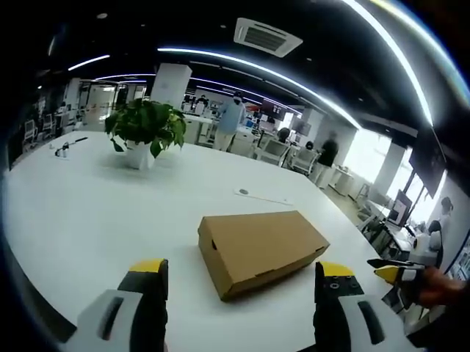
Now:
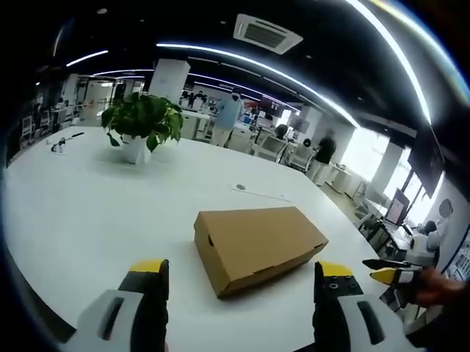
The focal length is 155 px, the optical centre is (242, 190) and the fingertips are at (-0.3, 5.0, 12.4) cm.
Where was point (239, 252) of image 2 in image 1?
[241, 256]
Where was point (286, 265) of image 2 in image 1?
[286, 268]
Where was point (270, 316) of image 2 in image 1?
[272, 317]
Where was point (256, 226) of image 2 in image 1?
[258, 231]
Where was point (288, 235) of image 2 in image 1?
[289, 238]
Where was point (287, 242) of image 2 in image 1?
[289, 246]
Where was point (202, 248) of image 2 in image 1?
[206, 252]
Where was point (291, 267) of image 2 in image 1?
[292, 270]
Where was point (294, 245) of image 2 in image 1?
[295, 248]
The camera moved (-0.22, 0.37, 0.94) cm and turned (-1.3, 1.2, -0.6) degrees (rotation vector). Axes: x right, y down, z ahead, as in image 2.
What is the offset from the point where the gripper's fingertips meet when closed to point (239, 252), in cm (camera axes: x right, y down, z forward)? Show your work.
Same point in image 1: (241, 256)
Lens distortion: small
Corrected for the turn = (241, 256) rotated by (1.3, -1.2, 0.6) degrees = (237, 252)
Parallax in x = 237 − 239 = -2 px, too small to triangulate
Depth by eye ≈ 23.9 cm
Right of the camera ≈ -0.4 cm
Down from the camera ≈ 10.1 cm
From the fingertips = (right, down, depth) − fingertips = (-0.4, 10.1, 23.9) − (-0.3, 5.0, 12.4) = (-0.1, 5.1, 11.5) cm
Between the fingers? no
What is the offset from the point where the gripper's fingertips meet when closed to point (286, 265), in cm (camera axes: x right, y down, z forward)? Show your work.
Same point in image 1: (286, 268)
Lens distortion: too large to triangulate
Depth by eye ≈ 26.7 cm
Right of the camera ≈ 8.5 cm
Down from the camera ≈ 14.3 cm
From the fingertips = (right, down, depth) − fingertips = (8.5, 14.3, 26.7) − (-0.3, 5.0, 12.4) = (8.8, 9.3, 14.3) cm
Between the fingers? no
